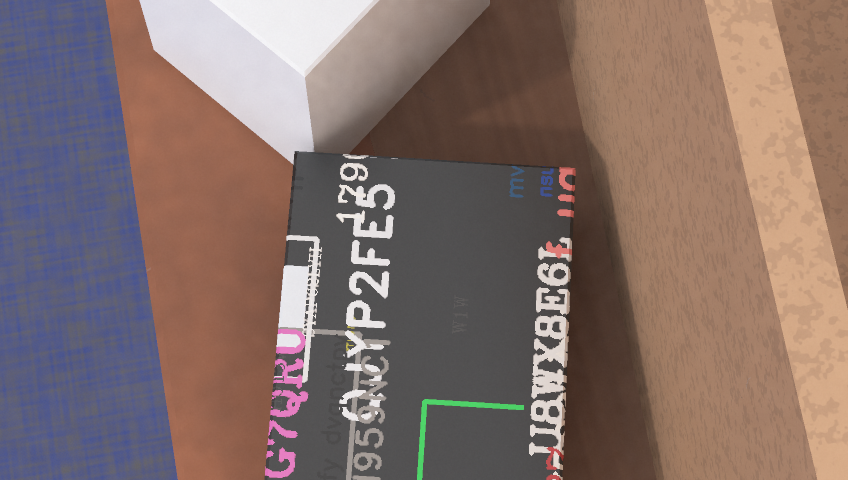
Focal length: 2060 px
Q1. Find the depth of pixel x=420, y=206. [centimeters]
A1. Approximately 50.0 centimeters.

Q2. 82 centimeters — is pixel x=641, y=309 closer than that to the camera? Yes or no?
A2. yes

Q3. What's the camera depth reading for pixel x=740, y=175, in centimeters?
A3. It's about 35.8 centimeters away.

Q4. Which is the more faraway one, pixel x=695, y=79 or pixel x=462, y=234?
A4. It would be pixel x=462, y=234.

Q5. Less than 29 centimeters between the lens and pixel x=507, y=385? Yes or no?
A5. no

Q6. Find the distance between pixel x=351, y=138 and the camera. [centimeters]
A6. It's 52.9 centimeters away.

Q7. Find the real distance, not the image one, between pixel x=351, y=138 and pixel x=740, y=175. [centimeters]
A7. About 18.7 centimeters apart.

